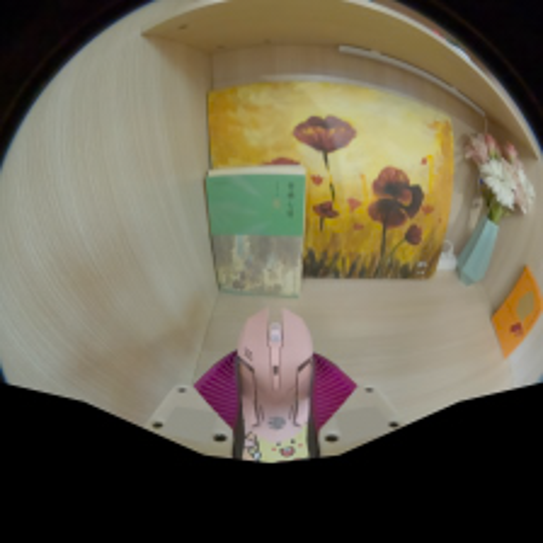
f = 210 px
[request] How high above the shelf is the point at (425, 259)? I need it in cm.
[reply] 6.0 cm.
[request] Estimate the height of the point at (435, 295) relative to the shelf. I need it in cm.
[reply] 0.0 cm.
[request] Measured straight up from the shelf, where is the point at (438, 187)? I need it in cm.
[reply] 22.4 cm.
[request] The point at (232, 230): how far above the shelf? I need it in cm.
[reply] 13.6 cm.
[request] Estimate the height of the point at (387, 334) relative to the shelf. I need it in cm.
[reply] 0.0 cm.
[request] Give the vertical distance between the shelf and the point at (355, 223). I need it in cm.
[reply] 12.8 cm.
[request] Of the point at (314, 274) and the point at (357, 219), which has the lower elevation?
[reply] The point at (314, 274).
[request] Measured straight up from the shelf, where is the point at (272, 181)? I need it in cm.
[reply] 21.8 cm.
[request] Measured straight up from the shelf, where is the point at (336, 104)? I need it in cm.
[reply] 34.8 cm.
